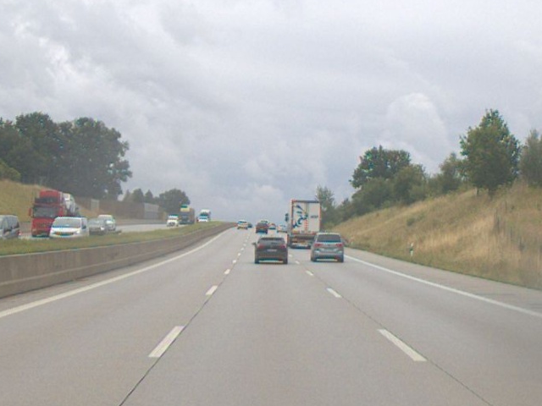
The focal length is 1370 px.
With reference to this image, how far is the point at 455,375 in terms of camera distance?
51.1 ft

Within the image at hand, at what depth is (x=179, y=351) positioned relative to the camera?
60.6ft

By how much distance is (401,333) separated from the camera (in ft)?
73.4

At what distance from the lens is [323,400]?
13.2 meters

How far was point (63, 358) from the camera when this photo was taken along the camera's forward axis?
17294 mm

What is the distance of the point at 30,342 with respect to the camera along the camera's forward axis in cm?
1964

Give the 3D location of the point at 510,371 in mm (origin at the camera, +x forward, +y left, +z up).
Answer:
(16242, -2864, -1928)

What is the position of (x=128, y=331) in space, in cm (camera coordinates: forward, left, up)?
(2210, 231, -199)

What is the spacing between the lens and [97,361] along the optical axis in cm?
1690

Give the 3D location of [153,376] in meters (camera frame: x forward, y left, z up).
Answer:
(15.05, 1.29, -1.83)

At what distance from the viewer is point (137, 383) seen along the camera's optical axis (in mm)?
14437

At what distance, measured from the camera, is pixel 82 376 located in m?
15.0
